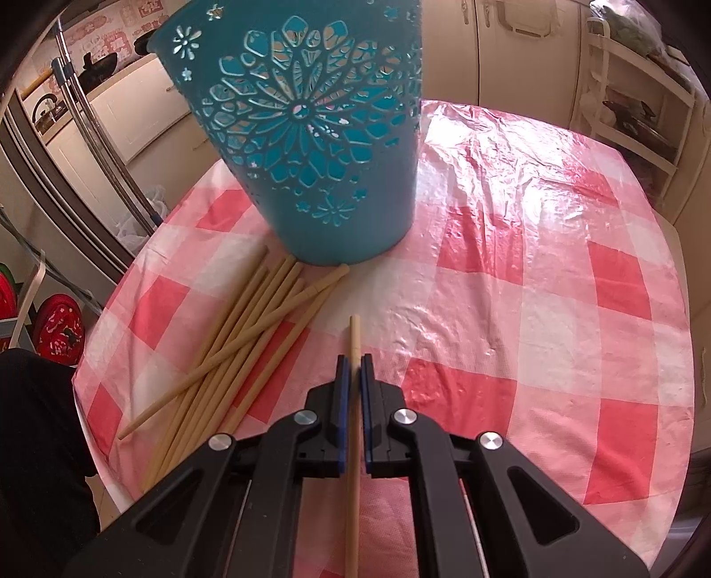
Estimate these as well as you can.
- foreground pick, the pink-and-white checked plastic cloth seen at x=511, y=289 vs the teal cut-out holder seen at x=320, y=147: teal cut-out holder
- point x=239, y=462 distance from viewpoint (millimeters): 63
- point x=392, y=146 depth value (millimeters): 107
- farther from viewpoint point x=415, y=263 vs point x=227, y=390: point x=415, y=263
